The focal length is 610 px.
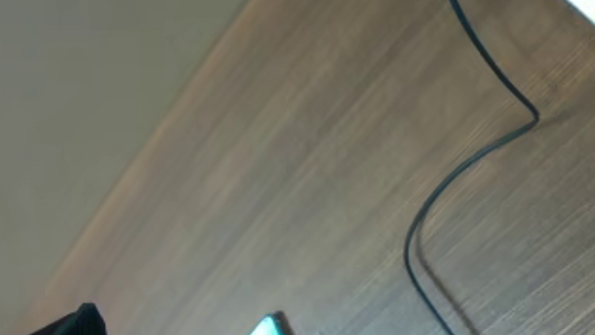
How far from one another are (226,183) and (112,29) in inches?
8.19

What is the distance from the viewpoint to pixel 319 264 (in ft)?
1.839

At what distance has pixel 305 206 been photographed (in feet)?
1.926

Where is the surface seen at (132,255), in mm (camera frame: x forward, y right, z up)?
(792, -193, -104)

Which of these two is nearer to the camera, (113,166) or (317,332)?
(317,332)

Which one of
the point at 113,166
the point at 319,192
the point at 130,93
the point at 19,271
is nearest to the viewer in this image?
the point at 319,192

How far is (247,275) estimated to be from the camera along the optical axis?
62.9 centimetres

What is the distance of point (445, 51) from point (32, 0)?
1.344 ft

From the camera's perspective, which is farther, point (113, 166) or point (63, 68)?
point (113, 166)

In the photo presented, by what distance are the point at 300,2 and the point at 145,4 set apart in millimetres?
168

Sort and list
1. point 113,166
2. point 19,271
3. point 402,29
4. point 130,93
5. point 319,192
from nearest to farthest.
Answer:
point 402,29, point 319,192, point 130,93, point 113,166, point 19,271

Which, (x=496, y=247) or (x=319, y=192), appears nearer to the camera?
(x=496, y=247)

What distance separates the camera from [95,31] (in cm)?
68.5

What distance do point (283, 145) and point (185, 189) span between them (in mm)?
164

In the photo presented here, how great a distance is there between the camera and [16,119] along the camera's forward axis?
0.729m

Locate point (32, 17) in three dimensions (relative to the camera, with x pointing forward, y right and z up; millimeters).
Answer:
(649, -260, 151)

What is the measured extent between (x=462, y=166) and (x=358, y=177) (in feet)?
0.357

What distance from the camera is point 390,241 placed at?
1.658ft

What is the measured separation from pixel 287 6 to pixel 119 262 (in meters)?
0.382

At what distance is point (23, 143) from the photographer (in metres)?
0.757

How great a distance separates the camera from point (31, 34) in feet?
2.173

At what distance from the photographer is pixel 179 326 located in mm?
693

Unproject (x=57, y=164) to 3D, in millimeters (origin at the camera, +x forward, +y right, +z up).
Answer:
(798, -285, 6)
